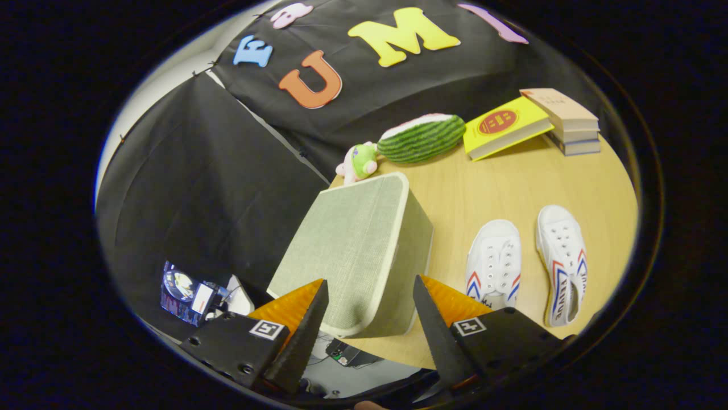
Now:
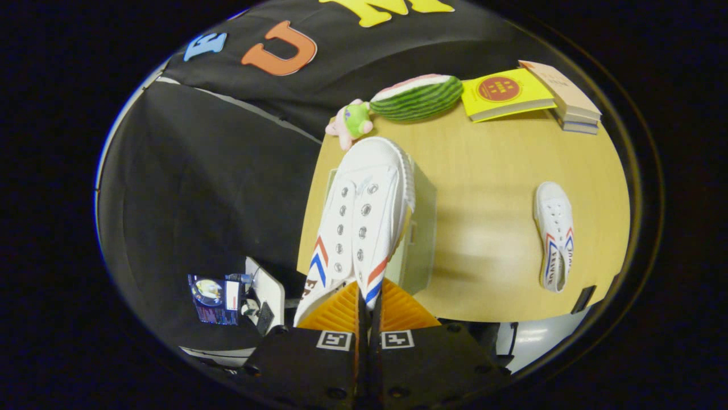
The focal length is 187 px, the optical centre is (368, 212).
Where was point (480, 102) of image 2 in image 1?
[479, 137]
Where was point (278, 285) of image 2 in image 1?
[250, 306]
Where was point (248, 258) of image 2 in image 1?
[233, 276]
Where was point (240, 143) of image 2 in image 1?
[258, 166]
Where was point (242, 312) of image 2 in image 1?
[206, 318]
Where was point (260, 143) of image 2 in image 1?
[277, 172]
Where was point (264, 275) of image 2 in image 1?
[241, 294]
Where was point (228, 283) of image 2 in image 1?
[203, 286]
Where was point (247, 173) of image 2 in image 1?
[257, 196]
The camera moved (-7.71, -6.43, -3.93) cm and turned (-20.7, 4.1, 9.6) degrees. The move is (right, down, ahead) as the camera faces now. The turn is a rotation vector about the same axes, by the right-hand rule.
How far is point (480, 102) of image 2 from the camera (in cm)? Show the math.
Match in image 1: (479, 137)
Lens distortion: too large to triangulate
Depth ≈ 34.4 cm
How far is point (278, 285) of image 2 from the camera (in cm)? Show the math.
Match in image 1: (250, 306)
Lens distortion: too large to triangulate
Depth ≈ 70.5 cm
